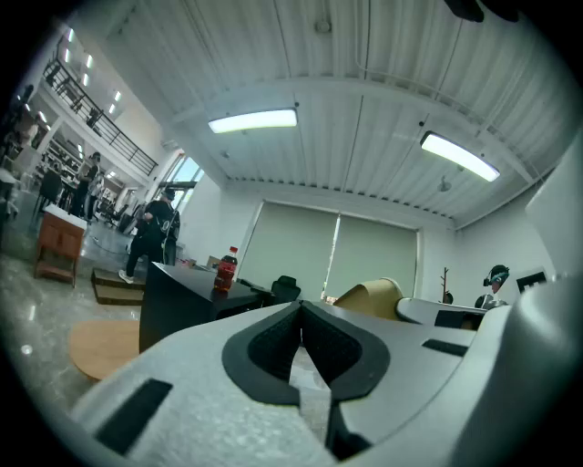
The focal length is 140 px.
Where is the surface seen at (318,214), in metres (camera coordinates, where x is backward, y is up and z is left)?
(-2.813, 0.384, -0.480)

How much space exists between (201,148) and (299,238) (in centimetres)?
266.9

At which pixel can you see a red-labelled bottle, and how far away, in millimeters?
(224, 272), 443 millimeters

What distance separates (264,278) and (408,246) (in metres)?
2.962

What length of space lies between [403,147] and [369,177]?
753mm

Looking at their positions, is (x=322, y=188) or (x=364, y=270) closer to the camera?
(x=364, y=270)

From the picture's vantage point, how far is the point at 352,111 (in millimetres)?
1153

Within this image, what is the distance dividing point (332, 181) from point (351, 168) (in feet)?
1.623

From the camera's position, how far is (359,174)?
81.07 inches

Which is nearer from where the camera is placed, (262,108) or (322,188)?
(262,108)

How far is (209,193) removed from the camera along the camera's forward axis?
3.246 metres

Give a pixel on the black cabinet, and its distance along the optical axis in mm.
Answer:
(182,306), 304 mm

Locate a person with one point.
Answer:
(150,233)

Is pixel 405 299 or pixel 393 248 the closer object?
pixel 405 299

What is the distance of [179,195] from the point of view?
3928 millimetres

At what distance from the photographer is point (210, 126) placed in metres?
1.332

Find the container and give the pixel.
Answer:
(368,295)

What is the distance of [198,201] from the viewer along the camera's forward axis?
324.3cm

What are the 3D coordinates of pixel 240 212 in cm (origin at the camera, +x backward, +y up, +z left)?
(-292.4, 47.4, 122.6)

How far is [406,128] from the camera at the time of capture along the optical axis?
106.6 cm

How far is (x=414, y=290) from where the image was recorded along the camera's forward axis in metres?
2.066
